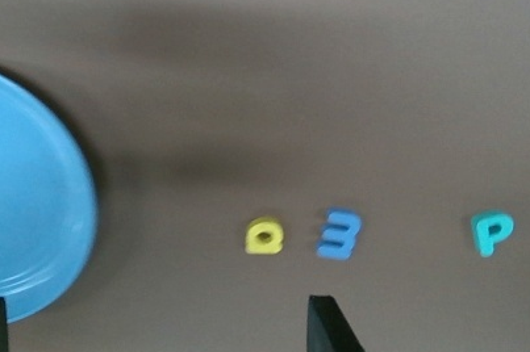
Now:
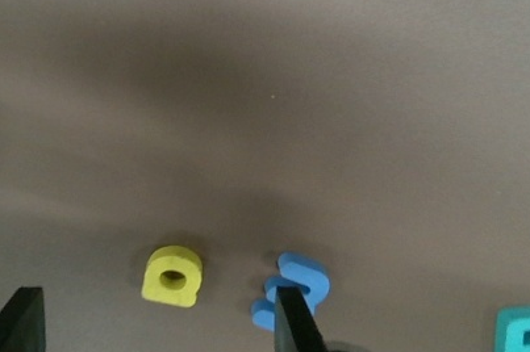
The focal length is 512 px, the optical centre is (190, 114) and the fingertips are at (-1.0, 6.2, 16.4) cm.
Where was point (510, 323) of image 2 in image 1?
[478, 223]
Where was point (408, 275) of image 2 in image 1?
[408, 206]
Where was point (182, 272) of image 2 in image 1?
[269, 232]
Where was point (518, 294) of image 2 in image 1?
[479, 203]
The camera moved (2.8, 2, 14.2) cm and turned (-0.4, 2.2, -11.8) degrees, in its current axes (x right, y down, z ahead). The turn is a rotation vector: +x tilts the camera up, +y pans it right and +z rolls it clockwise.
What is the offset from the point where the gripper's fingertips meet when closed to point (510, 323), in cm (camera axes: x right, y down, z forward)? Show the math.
In image 1: (478, 223)
Lens distortion: small
Without the rotation = (478, 223) rotated by (0.4, -2.2, 11.8) degrees = (425, 271)
Shift in x = 425 - 510 = -85 px
Pixels from centre = 425 - 190 = 235 px
Depth = (focal length · move right - pixels from centre · move ahead) / shift = (512 · 2.8 - 235 · 14.2) / (-85) = (1433.6 - 3337) / (-85) = -1903.4 / (-85) = 22.4 cm
Right of the camera ≈ 14.2 cm
Down from the camera ≈ 9.3 cm
From the fingertips = (right, down, depth) - fingertips = (14.2, 9.3, 22.4) - (-1.0, 6.2, 16.4) = (15.2, 3.1, 6.0) cm
Between the fingers? no
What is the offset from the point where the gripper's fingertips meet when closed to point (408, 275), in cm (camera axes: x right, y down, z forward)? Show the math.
In image 1: (408, 206)
Lens distortion: small
Without the rotation = (408, 206) rotated by (0.4, -2.2, 11.8) degrees = (362, 241)
Shift in x = 362 - 408 = -46 px
Pixels from centre = 362 - 190 = 172 px
Depth = (focal length · move right - pixels from centre · move ahead) / shift = (512 · 2.8 - 172 · 14.2) / (-46) = (1433.6 - 2442.4) / (-46) = -1008.8 / (-46) = 21.9 cm
Right of the camera = (x - centre x) · depth / focal length = (408 - 190) · 21.9 / 512 = 9.3 cm
Down from the camera = (y - centre y) · depth / focal length = (275 - 114) · 21.9 / 512 = 6.9 cm
From the fingertips = (right, down, depth) - fingertips = (9.3, 6.9, 21.9) - (-1.0, 6.2, 16.4) = (10.3, 0.7, 5.5) cm
Between the fingers? no
